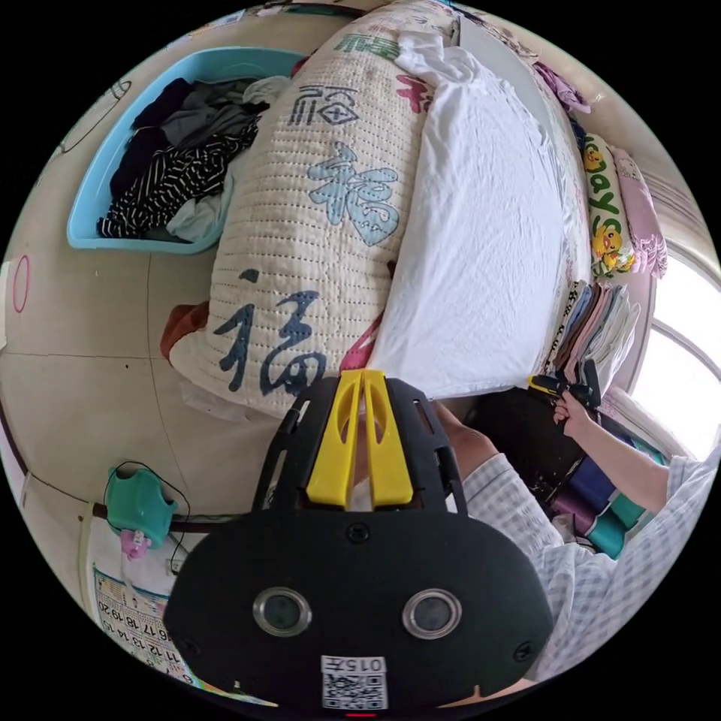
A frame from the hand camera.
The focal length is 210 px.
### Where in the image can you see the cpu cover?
The camera can't see the cpu cover from here.

